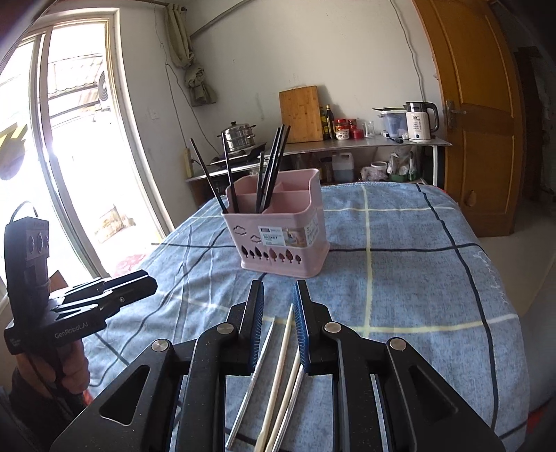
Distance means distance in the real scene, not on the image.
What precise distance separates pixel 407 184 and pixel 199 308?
577 mm

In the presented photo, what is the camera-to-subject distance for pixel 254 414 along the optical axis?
15.7cm

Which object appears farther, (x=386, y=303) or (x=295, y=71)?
(x=295, y=71)

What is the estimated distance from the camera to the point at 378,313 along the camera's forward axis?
0.750 ft

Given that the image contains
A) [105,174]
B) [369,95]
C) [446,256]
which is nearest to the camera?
[446,256]

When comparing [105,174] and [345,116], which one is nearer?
[345,116]

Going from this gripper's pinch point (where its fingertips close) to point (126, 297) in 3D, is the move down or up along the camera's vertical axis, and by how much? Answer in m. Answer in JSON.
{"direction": "down", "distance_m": 0.019}

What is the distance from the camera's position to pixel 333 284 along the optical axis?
0.964ft

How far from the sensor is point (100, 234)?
2.945 m

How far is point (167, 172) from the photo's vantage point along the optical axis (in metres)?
1.378

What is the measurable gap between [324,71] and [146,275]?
1704 millimetres

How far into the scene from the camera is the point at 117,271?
1986mm

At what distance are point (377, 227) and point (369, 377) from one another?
0.372m

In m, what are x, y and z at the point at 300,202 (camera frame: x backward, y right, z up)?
(-0.310, 0.034, 0.045)

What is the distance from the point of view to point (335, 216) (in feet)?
1.509

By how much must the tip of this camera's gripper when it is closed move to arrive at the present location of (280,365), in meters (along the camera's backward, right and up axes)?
(-0.074, 0.003, -0.109)

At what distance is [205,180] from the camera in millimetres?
1666

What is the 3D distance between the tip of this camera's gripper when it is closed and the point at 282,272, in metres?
0.214

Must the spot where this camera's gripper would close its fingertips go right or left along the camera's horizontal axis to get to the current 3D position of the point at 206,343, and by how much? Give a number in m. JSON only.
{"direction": "left", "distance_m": 0.027}

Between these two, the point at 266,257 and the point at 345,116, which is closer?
the point at 266,257

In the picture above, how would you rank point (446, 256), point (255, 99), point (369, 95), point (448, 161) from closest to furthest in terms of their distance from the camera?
point (446, 256)
point (448, 161)
point (369, 95)
point (255, 99)

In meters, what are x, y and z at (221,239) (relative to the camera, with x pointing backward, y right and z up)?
(-0.485, -0.128, -0.013)

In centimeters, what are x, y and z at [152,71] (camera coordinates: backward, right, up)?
(-104.8, -92.8, 121.9)

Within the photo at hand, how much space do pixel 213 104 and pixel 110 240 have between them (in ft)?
10.121

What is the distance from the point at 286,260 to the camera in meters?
0.329

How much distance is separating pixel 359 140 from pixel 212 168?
108.7 cm

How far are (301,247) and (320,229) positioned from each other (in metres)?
0.053
